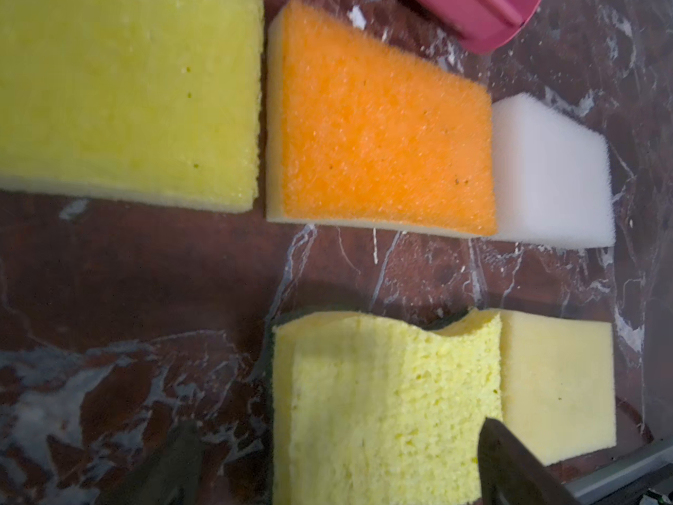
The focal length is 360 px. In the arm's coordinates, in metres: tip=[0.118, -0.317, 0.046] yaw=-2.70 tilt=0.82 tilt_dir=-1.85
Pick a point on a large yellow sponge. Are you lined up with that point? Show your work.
Large yellow sponge: pixel (49, 58)
Going straight down, the gripper lands at: (306, 420)
Error right in the image ≈ -0.068 m
Error up in the image ≈ 0.088 m
Image right, in the arm's axes = (cos(yaw), sin(yaw)) = (cos(-2.70), sin(-2.70)) = (-0.904, -0.427)
Image up, in the arm's axes = (-sin(yaw), cos(yaw)) = (0.427, -0.904)
Move = error right × image right + error up × image up = -0.068 × (-0.904, -0.427) + 0.088 × (0.427, -0.904) = (0.099, -0.051) m
Goal = tip + move = (0.118, -0.317) + (0.099, -0.051) = (0.217, -0.368) m
Length of the move = √(0.099² + (-0.051)²) = 0.111 m
Lined up (within 0.02 m)? 0.111 ≥ 0.02, so no
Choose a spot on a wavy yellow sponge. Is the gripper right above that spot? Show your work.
Wavy yellow sponge: pixel (379, 378)
Going straight down, the gripper lands at: (306, 420)
Error right in the image ≈ 0.028 m
Error up in the image ≈ 0.008 m
Image right, in the arm's axes = (cos(yaw), sin(yaw)) = (cos(-2.70), sin(-2.70)) = (-0.904, -0.427)
Image up, in the arm's axes = (-sin(yaw), cos(yaw)) = (0.427, -0.904)
Move = error right × image right + error up × image up = 0.028 × (-0.904, -0.427) + 0.008 × (0.427, -0.904) = (-0.022, -0.019) m
Goal = tip + move = (0.118, -0.317) + (-0.022, -0.019) = (0.096, -0.336) m
Length of the move = √((-0.022)² + (-0.019)²) = 0.029 m
Lined up (within 0.02 m)? 0.029 ≥ 0.02, so no
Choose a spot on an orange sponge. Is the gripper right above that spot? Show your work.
Orange sponge: pixel (379, 123)
Going straight down, the gripper lands at: (306, 420)
Error right in the image ≈ 0.033 m
Error up in the image ≈ 0.095 m
Image right, in the arm's axes = (cos(yaw), sin(yaw)) = (cos(-2.70), sin(-2.70)) = (-0.904, -0.427)
Image up, in the arm's axes = (-sin(yaw), cos(yaw)) = (0.427, -0.904)
Move = error right × image right + error up × image up = 0.033 × (-0.904, -0.427) + 0.095 × (0.427, -0.904) = (0.011, -0.100) m
Goal = tip + move = (0.118, -0.317) + (0.011, -0.100) = (0.129, -0.417) m
Length of the move = √(0.011² + (-0.100)²) = 0.101 m
Lined up (within 0.02 m)? 0.101 ≥ 0.02, so no
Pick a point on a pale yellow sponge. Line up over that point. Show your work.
Pale yellow sponge: pixel (556, 383)
Going straight down, the gripper lands at: (306, 420)
Error right in the image ≈ 0.153 m
Error up in the image ≈ -0.013 m (as if seen from straight overhead; perspective puts the point's pixel above the landing spot)
Image right, in the arm's axes = (cos(yaw), sin(yaw)) = (cos(-2.70), sin(-2.70)) = (-0.904, -0.427)
Image up, in the arm's axes = (-sin(yaw), cos(yaw)) = (0.427, -0.904)
Move = error right × image right + error up × image up = 0.153 × (-0.904, -0.427) + (-0.013) × (0.427, -0.904) = (-0.144, -0.054) m
Goal = tip + move = (0.118, -0.317) + (-0.144, -0.054) = (-0.026, -0.371) m
Length of the move = √((-0.144)² + (-0.054)²) = 0.154 m
Already lined up (within 0.02 m)? 0.154 ≥ 0.02, so no
